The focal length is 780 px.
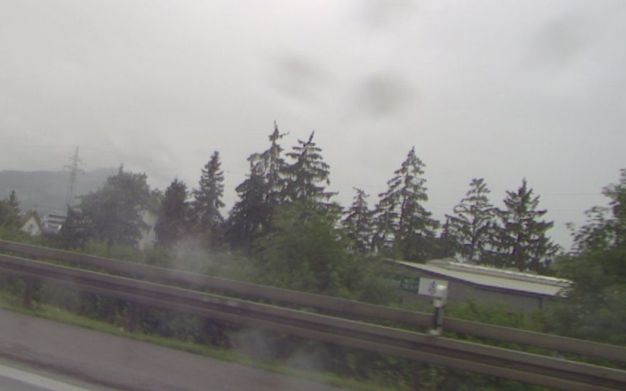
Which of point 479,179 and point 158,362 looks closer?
point 158,362

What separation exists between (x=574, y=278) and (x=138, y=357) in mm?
12258

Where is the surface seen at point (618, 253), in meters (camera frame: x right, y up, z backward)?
(5.40, -1.02, -15.57)

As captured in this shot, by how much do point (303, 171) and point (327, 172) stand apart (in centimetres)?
225

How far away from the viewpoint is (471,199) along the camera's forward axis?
82476mm

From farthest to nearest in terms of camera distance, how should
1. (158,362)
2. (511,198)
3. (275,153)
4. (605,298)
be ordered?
(511,198), (275,153), (605,298), (158,362)

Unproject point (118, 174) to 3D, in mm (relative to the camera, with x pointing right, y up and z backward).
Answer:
(-15976, 1664, -62409)

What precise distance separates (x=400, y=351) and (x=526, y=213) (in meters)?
72.4

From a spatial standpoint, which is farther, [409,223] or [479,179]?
[479,179]

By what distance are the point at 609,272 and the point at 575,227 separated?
92.4 inches

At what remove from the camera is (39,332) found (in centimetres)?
906

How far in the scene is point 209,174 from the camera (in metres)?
67.5

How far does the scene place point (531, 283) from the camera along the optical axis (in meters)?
58.7

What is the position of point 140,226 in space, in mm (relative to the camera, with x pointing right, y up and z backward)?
(-14318, -2403, -63483)

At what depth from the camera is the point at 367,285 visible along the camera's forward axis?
1403 cm

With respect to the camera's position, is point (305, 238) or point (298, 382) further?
point (305, 238)

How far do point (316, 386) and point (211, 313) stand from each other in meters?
2.00

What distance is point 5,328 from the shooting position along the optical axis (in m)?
8.87

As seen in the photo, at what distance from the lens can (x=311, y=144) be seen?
227 ft

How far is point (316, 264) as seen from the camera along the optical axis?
606 inches

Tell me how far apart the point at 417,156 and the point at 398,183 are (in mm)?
2936

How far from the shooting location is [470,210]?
8208 cm

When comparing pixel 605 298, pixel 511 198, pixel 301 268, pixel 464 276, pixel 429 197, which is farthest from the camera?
pixel 511 198
